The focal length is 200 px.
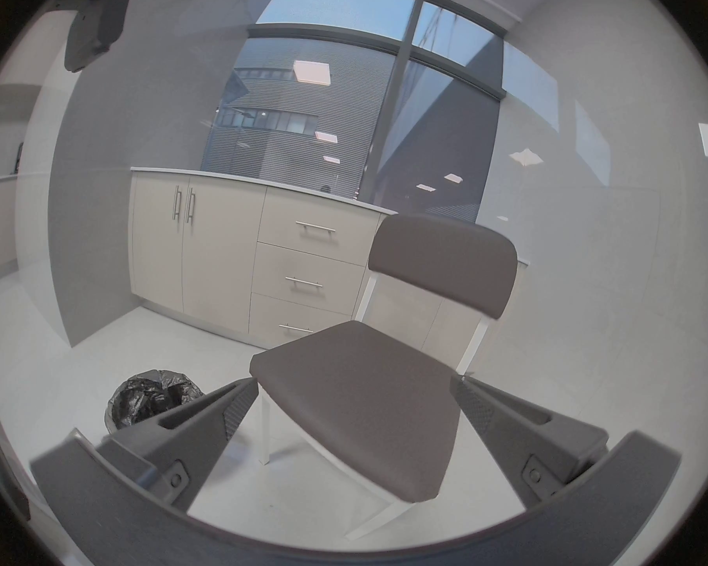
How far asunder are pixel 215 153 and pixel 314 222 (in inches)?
43.33

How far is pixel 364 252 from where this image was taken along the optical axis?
78.4 centimetres

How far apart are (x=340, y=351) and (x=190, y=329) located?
3.196 feet

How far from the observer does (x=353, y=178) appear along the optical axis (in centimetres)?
121.2

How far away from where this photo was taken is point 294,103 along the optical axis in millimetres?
1013

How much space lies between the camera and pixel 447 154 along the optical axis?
1.163 meters

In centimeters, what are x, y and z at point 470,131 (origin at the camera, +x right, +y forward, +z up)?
(83.8, 111.3, 107.3)

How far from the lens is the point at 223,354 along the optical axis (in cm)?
84.3

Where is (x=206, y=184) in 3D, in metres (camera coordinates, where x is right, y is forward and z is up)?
(-0.606, 0.661, 0.400)

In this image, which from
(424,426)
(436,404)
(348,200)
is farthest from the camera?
(348,200)

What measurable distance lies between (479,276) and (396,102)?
131.8cm

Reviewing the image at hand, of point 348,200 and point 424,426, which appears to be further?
point 348,200

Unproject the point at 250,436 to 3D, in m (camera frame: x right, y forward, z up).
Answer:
(-0.346, 0.535, -0.517)

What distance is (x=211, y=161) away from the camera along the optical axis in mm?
1090

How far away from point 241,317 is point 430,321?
0.869 m

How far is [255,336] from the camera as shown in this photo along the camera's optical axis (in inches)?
37.10

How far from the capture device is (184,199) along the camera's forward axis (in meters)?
0.669

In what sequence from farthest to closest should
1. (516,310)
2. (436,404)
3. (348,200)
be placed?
(516,310), (348,200), (436,404)

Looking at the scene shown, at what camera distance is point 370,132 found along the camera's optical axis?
111.0 cm

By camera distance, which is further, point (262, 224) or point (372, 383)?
point (262, 224)

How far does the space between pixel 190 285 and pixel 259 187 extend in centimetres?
57.0

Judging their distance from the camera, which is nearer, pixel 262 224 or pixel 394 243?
pixel 394 243

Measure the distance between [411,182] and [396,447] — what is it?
4.440 ft
